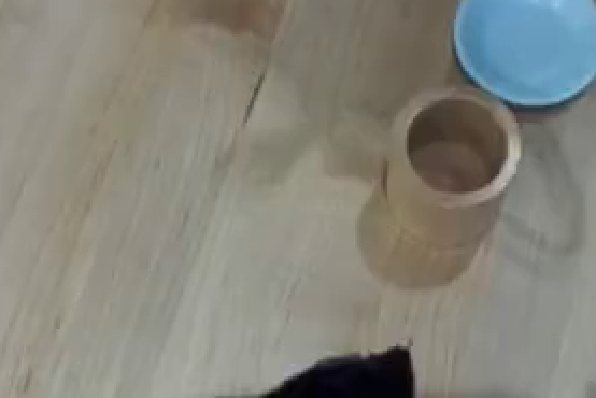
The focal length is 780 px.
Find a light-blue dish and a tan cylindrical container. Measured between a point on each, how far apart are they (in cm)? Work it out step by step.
Light-blue dish: at (530, 16), depth ≈ 41.2 cm
Tan cylindrical container: at (457, 145), depth ≈ 37.6 cm
Difference across the image ≈ 8.5 cm
Depth difference = 41.2 - 37.6 = 3.6 cm
Total distance = sqrt(difference across the image^2 + depth difference^2) = sqrt(8.5^2 + 3.6^2) = 9.2 cm
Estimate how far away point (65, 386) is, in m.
0.36
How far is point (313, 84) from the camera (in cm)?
40.2
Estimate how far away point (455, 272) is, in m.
0.39
